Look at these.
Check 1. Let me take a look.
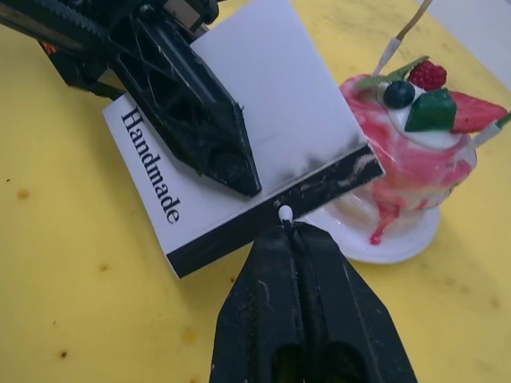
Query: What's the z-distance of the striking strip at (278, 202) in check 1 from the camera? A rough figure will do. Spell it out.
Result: twelve centimetres
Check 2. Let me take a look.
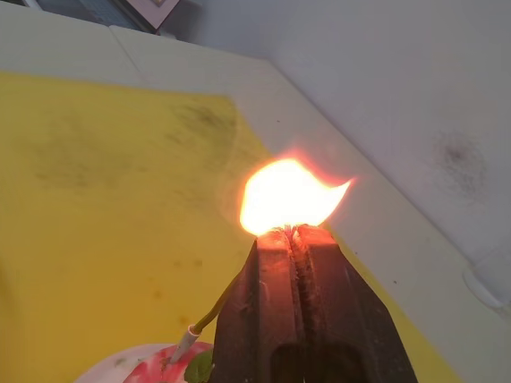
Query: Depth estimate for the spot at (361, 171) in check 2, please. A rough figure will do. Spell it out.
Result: sixty-three centimetres
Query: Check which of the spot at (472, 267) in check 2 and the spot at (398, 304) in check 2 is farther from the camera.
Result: the spot at (472, 267) in check 2
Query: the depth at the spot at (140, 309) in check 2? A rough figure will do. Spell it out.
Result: twenty-three centimetres
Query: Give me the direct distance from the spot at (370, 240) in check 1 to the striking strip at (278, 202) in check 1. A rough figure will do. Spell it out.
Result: ten centimetres
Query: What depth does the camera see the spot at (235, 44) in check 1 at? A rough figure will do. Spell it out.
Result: twelve centimetres
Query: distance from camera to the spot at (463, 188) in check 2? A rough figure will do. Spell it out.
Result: fifty-seven centimetres
